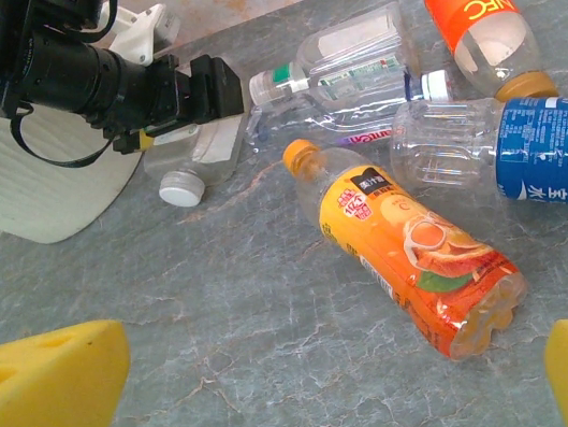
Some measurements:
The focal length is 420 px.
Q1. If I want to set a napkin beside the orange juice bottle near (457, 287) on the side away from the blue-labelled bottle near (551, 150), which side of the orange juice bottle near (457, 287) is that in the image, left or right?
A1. Left.

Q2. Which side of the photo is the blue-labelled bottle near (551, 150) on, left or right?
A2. Right.

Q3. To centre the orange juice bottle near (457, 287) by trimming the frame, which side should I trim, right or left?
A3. Left.

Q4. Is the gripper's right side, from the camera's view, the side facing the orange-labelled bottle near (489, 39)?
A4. Yes.

